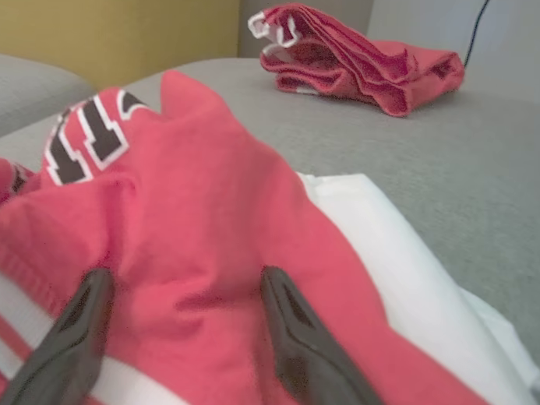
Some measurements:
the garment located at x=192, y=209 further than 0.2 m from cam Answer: No
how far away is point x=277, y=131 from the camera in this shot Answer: Roughly 29.3 cm
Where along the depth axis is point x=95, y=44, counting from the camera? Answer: Roughly 59.5 cm
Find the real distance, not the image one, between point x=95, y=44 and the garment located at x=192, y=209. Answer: Roughly 61.8 cm
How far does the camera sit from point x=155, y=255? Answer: Roughly 9.0 cm
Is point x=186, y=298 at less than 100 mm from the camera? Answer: Yes
